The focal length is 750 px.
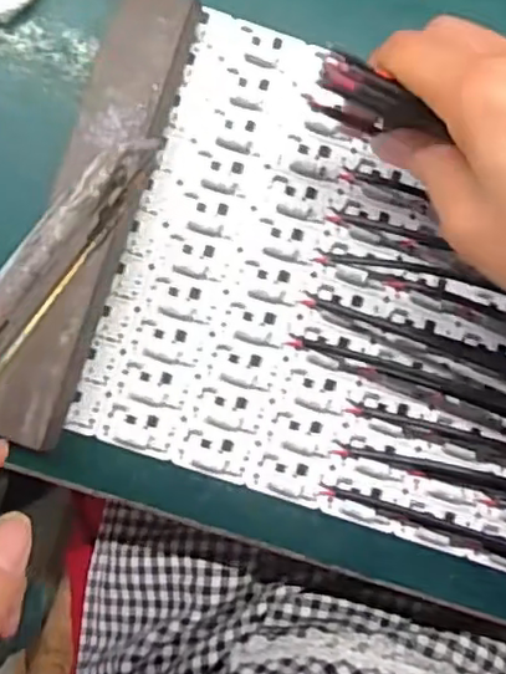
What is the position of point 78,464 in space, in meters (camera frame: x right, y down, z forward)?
(-0.078, 0.056, 0.335)

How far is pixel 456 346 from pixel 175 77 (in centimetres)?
17.3

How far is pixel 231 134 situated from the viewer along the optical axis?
33.3 centimetres

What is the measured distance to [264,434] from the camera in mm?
342

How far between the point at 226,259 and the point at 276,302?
0.097 ft

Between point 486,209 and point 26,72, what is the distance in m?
0.207

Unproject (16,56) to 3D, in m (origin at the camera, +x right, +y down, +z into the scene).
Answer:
(-0.105, -0.125, 0.320)

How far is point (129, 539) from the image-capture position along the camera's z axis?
1.555 ft

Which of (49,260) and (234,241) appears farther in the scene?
(234,241)

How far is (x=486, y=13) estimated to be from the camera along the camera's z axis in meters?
0.348

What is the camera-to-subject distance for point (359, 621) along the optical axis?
0.434 metres

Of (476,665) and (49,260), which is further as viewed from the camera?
(476,665)

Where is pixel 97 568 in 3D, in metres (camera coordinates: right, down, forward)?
(-0.099, 0.146, 0.484)

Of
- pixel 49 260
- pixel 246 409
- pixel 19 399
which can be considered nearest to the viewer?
pixel 49 260

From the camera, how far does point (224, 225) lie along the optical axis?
1.101 ft

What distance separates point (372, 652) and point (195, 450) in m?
0.158

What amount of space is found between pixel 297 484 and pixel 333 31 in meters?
0.208

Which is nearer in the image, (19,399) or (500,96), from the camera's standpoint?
(500,96)

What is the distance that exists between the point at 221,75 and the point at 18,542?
0.213 metres

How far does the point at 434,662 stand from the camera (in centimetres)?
40.8

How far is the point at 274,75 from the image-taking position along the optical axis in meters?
0.334

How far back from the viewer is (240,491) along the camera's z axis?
1.127 ft

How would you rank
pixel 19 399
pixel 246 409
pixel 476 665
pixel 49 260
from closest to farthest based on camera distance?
pixel 49 260 → pixel 19 399 → pixel 246 409 → pixel 476 665
